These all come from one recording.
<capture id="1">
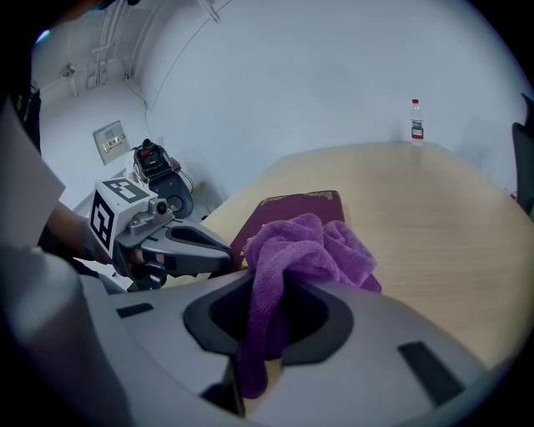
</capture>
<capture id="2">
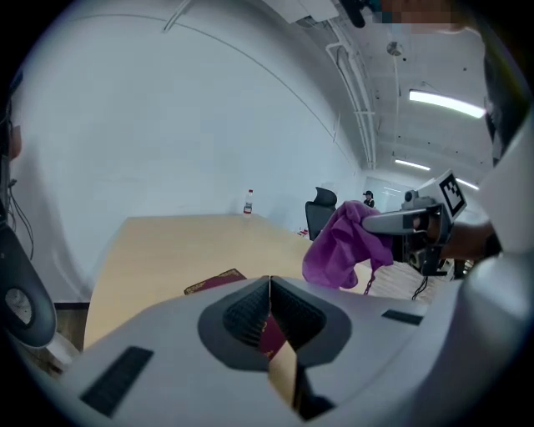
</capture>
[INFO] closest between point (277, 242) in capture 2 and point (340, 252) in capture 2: Point (340, 252) in capture 2.
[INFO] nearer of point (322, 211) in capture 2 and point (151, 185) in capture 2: Point (151, 185) in capture 2.
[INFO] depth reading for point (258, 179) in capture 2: 118.2 cm.
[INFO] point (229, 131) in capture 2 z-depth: 85.1 cm.
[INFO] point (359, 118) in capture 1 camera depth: 54.8 cm.
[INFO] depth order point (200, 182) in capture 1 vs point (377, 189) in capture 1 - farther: Point (200, 182) in capture 1.
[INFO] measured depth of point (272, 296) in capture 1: 7.7 cm.
